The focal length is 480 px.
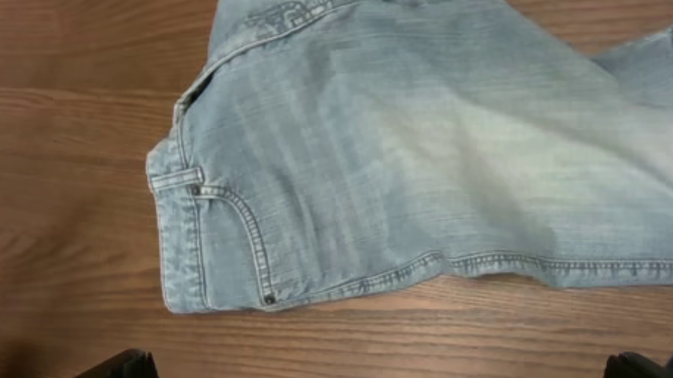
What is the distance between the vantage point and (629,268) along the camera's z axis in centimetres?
32.5

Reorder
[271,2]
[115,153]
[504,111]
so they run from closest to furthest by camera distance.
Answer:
[504,111] < [271,2] < [115,153]

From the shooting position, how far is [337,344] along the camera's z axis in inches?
15.36

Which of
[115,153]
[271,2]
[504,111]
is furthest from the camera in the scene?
[115,153]

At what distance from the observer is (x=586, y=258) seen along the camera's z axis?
336 mm

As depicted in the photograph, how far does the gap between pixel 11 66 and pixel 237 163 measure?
1.214 feet

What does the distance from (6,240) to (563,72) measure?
1.870ft

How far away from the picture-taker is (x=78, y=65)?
546 mm

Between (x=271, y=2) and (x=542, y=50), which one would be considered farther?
(x=271, y=2)

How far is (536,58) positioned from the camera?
1.110ft

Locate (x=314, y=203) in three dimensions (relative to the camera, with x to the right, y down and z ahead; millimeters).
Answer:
(-17, 12, 391)

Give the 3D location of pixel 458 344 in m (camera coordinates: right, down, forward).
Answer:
(0.094, 0.120, 0.357)

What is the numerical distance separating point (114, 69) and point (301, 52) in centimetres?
25.1

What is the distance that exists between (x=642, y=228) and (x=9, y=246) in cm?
60.5

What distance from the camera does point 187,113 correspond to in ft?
1.331

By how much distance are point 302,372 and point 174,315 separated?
13.6 cm

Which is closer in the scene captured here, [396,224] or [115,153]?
[396,224]

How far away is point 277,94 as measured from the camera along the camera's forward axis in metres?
0.393

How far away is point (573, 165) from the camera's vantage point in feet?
1.151

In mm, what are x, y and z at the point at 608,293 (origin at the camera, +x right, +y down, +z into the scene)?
(198, 76, 327)

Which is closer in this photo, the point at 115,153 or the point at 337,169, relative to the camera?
the point at 337,169

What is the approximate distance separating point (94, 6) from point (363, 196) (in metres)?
0.393

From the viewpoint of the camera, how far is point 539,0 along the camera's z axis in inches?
15.14
